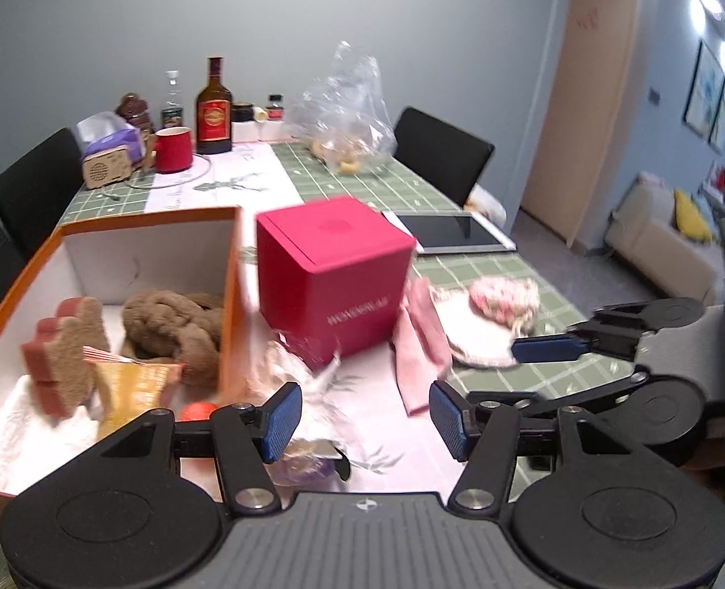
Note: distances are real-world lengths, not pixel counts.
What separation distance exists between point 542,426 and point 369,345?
29.8 cm

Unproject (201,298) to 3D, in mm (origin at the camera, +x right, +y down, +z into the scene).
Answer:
(-165, 4, 362)

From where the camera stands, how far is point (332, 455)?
0.810 feet

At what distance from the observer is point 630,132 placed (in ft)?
5.908

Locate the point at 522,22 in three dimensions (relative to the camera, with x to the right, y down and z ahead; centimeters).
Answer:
(62.1, -106.7, 108.1)

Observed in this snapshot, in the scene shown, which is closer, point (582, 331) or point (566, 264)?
point (582, 331)

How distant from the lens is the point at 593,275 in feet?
7.123

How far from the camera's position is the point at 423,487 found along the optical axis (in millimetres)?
269

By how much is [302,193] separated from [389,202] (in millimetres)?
168

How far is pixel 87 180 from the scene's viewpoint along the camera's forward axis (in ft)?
2.049

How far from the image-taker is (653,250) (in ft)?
6.452

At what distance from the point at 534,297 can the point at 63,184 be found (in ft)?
3.096

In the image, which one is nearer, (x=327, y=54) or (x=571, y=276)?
(x=327, y=54)

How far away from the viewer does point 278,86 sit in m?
0.960

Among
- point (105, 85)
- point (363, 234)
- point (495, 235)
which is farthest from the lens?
point (105, 85)

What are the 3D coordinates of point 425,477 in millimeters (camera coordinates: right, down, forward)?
(51, 148, 277)

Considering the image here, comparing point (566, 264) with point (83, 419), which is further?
point (566, 264)

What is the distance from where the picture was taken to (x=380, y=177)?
0.808 meters

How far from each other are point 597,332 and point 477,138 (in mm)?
687

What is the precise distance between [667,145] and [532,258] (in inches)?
63.40

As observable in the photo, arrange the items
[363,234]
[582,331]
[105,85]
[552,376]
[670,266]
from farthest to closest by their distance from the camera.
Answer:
[670,266] > [105,85] > [552,376] > [363,234] > [582,331]

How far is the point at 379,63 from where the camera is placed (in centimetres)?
102.8

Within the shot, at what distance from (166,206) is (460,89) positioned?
109.4cm
